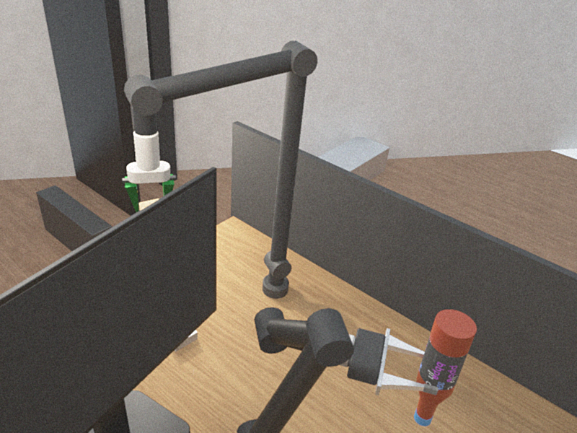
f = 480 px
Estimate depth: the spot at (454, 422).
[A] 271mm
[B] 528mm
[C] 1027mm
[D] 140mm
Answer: C
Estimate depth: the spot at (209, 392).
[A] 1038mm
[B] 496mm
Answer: A
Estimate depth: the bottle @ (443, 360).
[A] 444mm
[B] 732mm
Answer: B
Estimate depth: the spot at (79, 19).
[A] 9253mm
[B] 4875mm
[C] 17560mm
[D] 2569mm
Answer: D
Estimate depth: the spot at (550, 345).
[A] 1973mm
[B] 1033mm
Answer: B
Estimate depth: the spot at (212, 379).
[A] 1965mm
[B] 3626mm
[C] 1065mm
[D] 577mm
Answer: C
